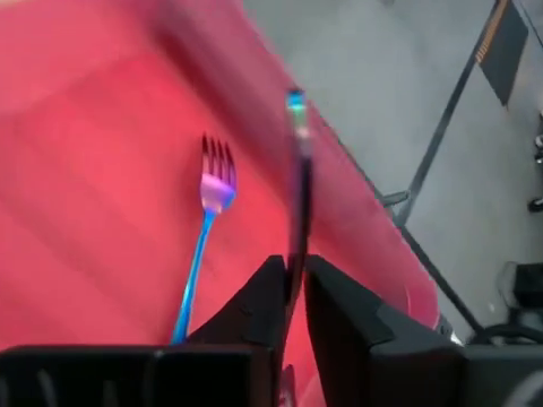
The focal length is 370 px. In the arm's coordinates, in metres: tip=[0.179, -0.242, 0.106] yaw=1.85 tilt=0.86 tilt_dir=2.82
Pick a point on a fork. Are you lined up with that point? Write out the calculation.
Fork: at (218, 169)
Going straight down, the gripper lands at: (165, 294)
Gap right in the image ~ 0.026 m
Gap up in the image ~ 0.079 m
Image right, in the arm's axes = (cos(yaw), sin(yaw)) = (cos(1.85), sin(1.85)) = (-0.276, 0.961)
Image up, in the arm's axes = (-sin(yaw), cos(yaw)) = (-0.961, -0.276)
Move = gap right * image right + gap up * image up = 0.026 * (-0.276, 0.961) + 0.079 * (-0.961, -0.276) = (-0.083, 0.003) m
New position = tip + move = (0.179, -0.242) + (-0.083, 0.003) = (0.096, -0.239) m
Length of the move = sqrt((-0.083)**2 + 0.003**2) = 0.083 m
Lined up (within 0.02 m)? 0.083 >= 0.02, so no
